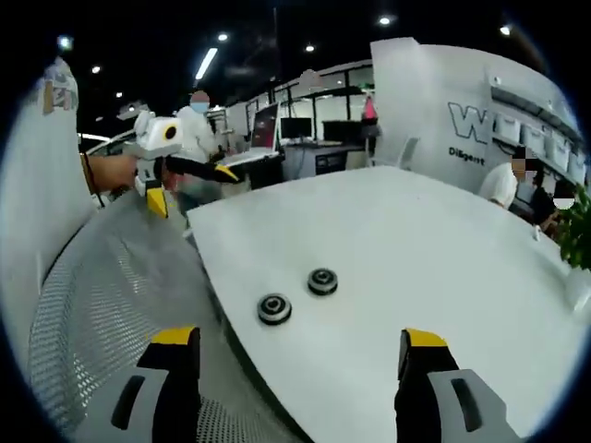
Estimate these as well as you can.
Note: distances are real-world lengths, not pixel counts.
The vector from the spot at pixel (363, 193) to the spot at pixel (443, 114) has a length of 176cm.
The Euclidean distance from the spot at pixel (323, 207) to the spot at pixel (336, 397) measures 43cm.
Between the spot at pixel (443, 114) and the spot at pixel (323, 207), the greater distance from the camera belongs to the spot at pixel (443, 114).
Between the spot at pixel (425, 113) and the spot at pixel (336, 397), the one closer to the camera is the spot at pixel (336, 397).
